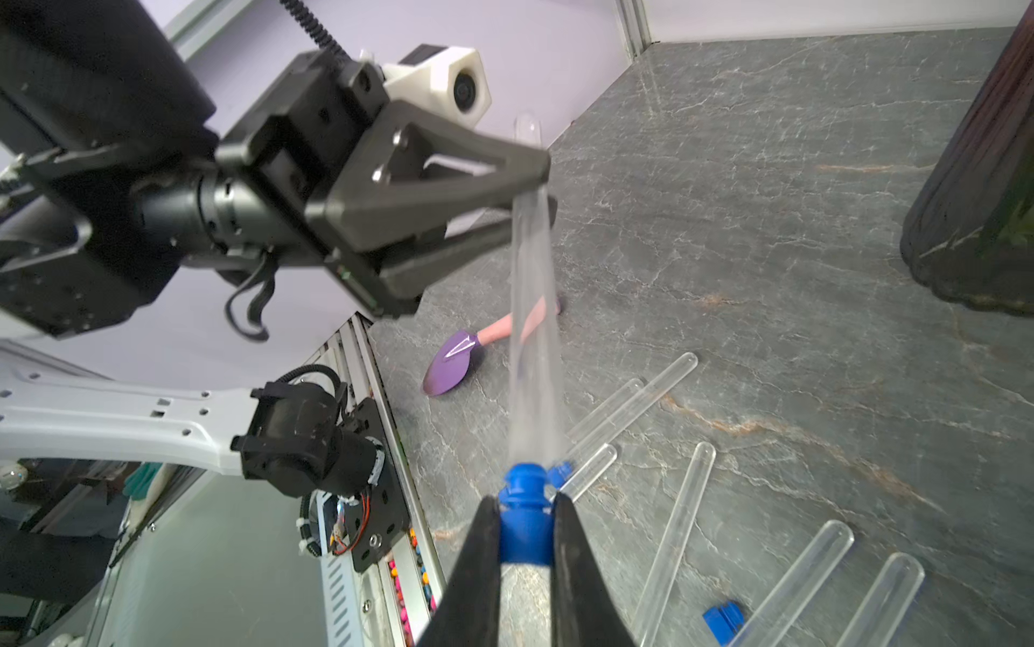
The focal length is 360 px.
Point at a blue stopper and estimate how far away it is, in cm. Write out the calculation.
Position in the image: (525, 542)
Endpoints: (500, 515), (550, 514)
Span in pixels = sqrt((550 - 500)^2 + (515 - 514)^2) = 50 px
Physical span ≈ 1.2 cm
Distance = focal length * physical span / span in pixels = 360 * 1.2 / 50 = 8.6 cm
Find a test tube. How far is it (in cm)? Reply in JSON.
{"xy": [888, 603], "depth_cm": 19.5}
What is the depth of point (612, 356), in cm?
35.7
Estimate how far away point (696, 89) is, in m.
0.517
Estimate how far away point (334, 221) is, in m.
0.129
